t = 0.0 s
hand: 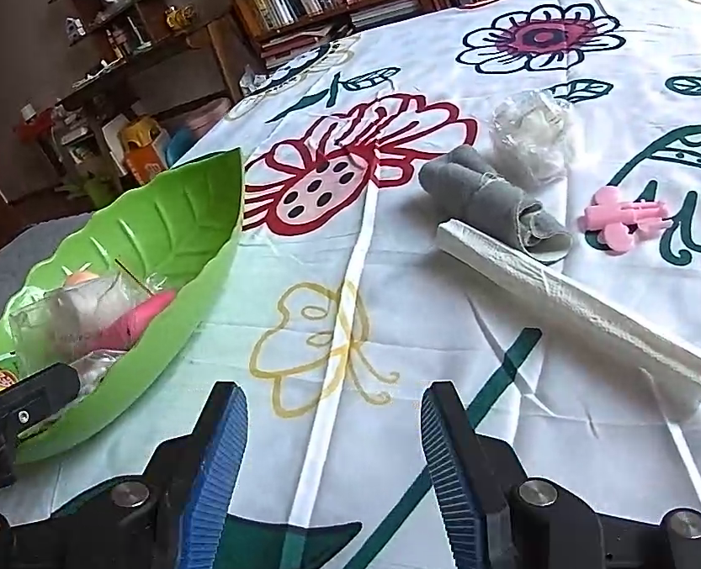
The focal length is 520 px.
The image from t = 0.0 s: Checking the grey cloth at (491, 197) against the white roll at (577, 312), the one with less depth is the white roll.
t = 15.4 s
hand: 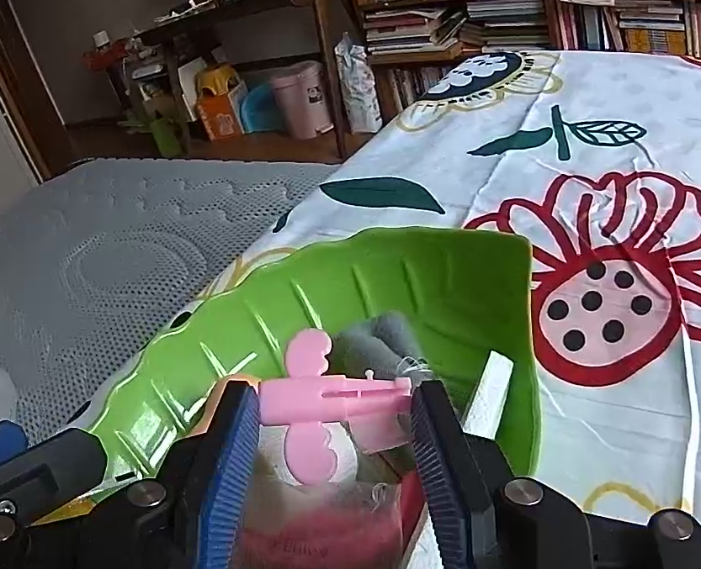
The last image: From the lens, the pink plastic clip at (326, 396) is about 12.9 centimetres away.
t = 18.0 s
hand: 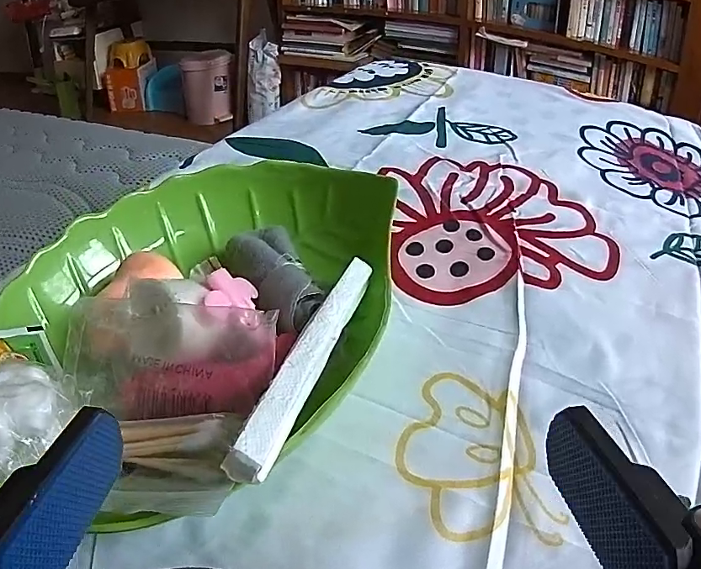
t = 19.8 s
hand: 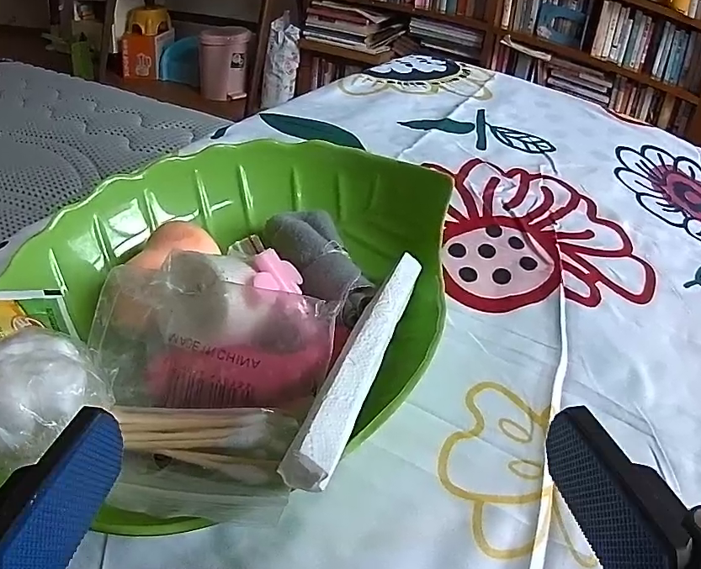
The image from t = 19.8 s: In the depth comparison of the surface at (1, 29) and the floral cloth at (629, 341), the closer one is the floral cloth at (629, 341).
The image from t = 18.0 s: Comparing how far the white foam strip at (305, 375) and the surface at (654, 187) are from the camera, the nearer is the white foam strip at (305, 375).
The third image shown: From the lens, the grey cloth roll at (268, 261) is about 24.8 centimetres away.
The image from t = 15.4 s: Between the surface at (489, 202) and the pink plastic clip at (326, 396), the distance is 21.3 centimetres.
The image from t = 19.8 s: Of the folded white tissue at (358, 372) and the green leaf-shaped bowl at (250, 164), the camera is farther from the green leaf-shaped bowl.
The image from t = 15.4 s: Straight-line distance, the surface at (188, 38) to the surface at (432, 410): 305.1 centimetres.
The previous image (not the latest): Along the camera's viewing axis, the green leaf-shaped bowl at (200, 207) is 28.8 centimetres out.
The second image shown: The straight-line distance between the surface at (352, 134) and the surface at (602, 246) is 209.1 centimetres.
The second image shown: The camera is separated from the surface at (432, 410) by 10.7 centimetres.
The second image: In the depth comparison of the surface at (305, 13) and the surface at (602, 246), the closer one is the surface at (602, 246).
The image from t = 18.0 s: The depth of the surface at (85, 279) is 24.3 centimetres.
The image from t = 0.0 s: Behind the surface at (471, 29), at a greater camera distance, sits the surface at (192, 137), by 197.8 centimetres.
